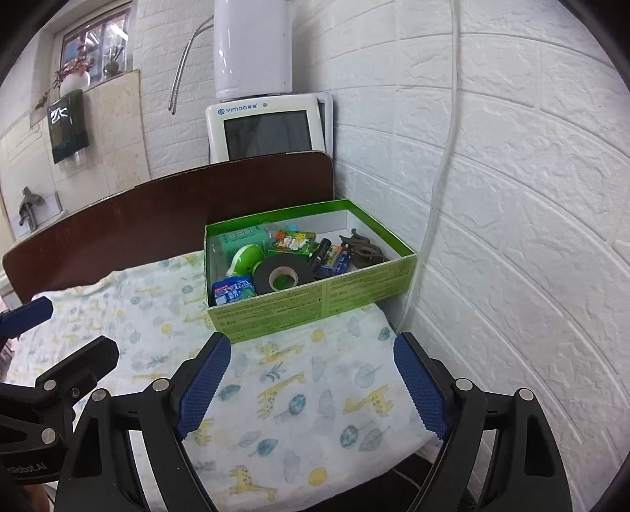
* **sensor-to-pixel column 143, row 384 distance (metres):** 0.215
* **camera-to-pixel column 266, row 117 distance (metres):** 0.373
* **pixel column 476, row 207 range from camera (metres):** 0.203
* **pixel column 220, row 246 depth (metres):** 0.353
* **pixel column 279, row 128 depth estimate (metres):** 0.390
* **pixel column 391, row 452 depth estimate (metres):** 0.169
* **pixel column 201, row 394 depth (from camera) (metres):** 0.075
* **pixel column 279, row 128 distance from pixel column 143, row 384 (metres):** 0.458
